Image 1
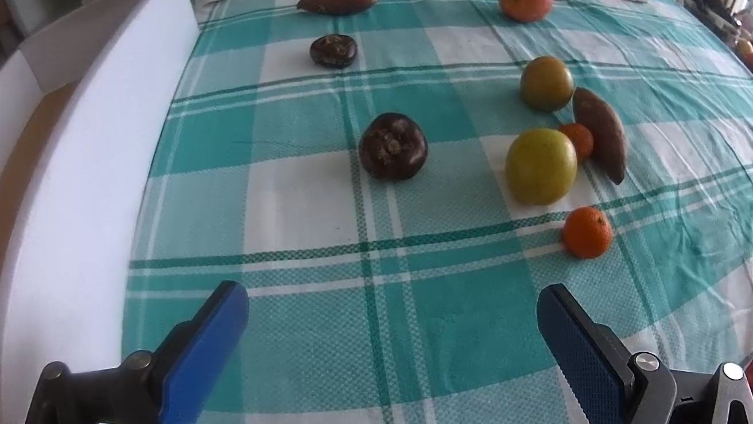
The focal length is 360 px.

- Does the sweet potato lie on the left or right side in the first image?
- right
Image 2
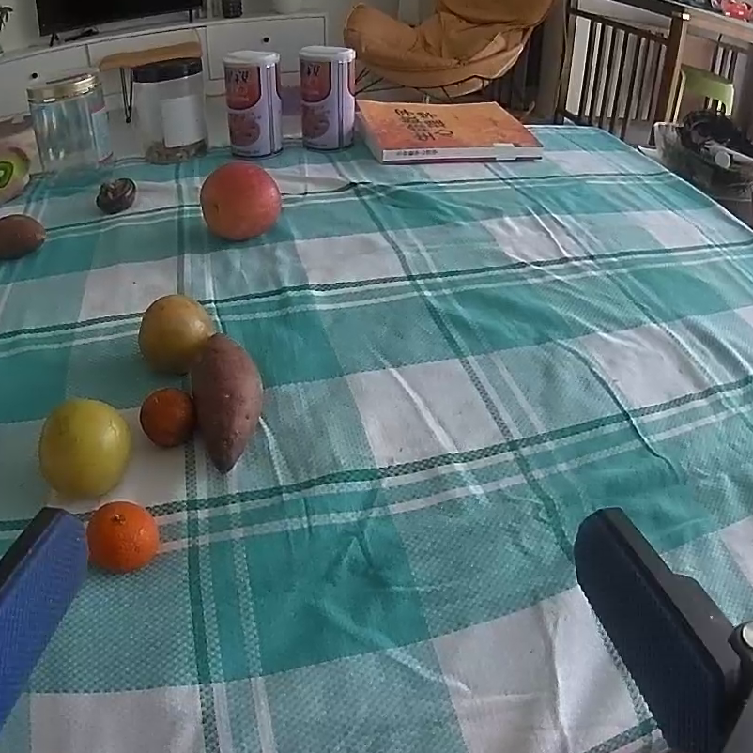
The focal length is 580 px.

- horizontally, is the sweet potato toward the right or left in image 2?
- left
